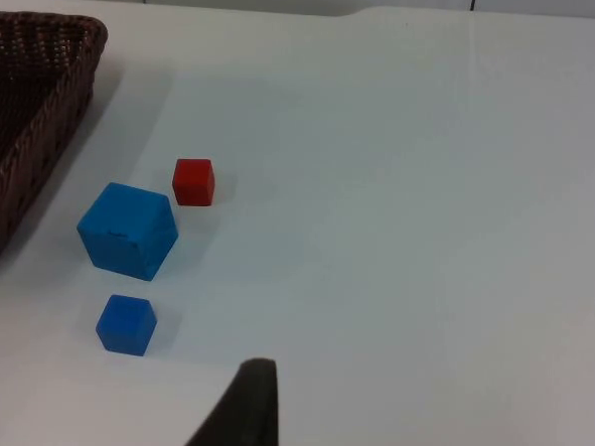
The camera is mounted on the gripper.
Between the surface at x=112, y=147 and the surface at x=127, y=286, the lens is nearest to the surface at x=127, y=286.
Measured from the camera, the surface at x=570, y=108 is 632 millimetres away.
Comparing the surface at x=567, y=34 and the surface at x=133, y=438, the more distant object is the surface at x=567, y=34.
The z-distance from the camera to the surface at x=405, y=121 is 620 millimetres.
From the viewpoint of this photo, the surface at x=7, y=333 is 454 millimetres away.
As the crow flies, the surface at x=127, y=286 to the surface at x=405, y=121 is 317 millimetres.
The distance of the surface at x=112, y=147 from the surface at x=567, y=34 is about 530 millimetres.
